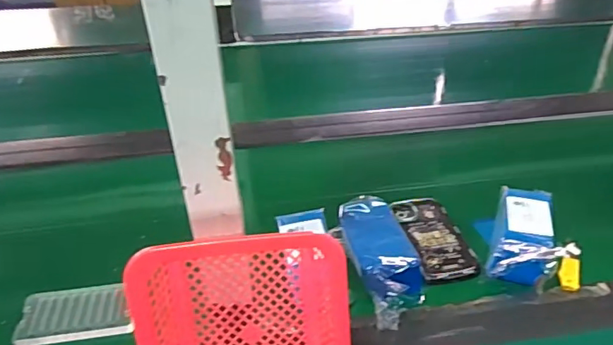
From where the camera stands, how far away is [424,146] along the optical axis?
1.737m

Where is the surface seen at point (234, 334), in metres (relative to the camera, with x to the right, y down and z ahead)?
(-0.063, 0.144, 0.447)

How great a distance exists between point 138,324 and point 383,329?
25.9cm

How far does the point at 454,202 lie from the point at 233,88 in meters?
0.935

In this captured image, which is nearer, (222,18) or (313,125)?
(313,125)

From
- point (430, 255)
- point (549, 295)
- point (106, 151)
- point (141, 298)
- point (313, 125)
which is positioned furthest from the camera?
point (106, 151)

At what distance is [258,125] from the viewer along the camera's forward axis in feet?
2.990

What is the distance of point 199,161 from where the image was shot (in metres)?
0.388

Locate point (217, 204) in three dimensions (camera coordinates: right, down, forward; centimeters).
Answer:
(-6.9, 2.6, 40.7)

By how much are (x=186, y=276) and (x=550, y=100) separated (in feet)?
2.665

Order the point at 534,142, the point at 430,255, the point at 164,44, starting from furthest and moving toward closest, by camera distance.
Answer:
the point at 534,142
the point at 430,255
the point at 164,44

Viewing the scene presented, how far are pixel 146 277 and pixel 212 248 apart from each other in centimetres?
6.5

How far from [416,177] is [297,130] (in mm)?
912

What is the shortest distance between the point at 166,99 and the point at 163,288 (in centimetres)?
15.7

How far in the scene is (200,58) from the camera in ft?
1.129

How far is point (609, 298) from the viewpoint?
566mm

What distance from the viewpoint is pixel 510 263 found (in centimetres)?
54.5

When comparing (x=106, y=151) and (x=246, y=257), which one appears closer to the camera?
(x=246, y=257)

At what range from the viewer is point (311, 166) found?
157.7cm

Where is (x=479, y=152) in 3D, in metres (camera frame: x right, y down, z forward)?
(0.651, -0.073, 1.916)

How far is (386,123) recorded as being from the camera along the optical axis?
944 mm

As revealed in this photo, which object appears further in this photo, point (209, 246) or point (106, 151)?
point (106, 151)

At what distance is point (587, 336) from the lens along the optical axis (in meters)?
0.512
